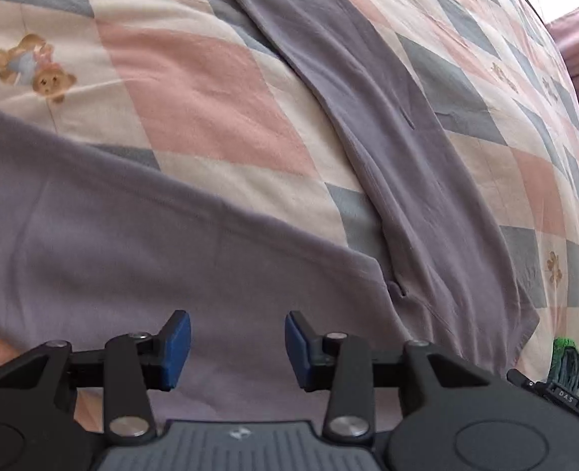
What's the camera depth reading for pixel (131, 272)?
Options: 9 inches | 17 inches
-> 9 inches
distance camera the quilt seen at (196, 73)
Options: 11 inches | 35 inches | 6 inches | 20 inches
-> 11 inches
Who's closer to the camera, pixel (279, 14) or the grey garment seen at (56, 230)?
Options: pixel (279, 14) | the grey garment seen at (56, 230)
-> the grey garment seen at (56, 230)
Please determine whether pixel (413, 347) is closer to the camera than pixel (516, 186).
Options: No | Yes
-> Yes
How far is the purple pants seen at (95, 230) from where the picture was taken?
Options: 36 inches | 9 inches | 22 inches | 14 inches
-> 9 inches
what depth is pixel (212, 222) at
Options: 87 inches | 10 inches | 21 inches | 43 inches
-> 10 inches
